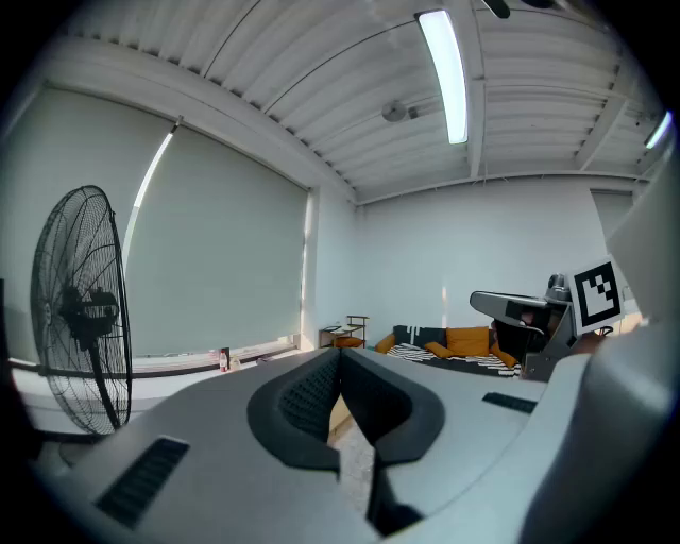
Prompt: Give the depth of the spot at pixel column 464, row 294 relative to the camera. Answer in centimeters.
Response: Roughly 201.3 centimeters

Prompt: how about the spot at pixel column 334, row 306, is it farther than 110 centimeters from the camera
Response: Yes

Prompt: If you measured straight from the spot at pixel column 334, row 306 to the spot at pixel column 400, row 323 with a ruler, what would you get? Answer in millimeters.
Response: Roughly 1136 millimeters

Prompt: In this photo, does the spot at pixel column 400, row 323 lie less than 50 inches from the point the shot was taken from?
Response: No

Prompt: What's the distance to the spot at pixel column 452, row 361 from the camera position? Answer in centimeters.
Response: Roughly 151.8 centimeters

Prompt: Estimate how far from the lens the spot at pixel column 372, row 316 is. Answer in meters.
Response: Roughly 2.733 meters

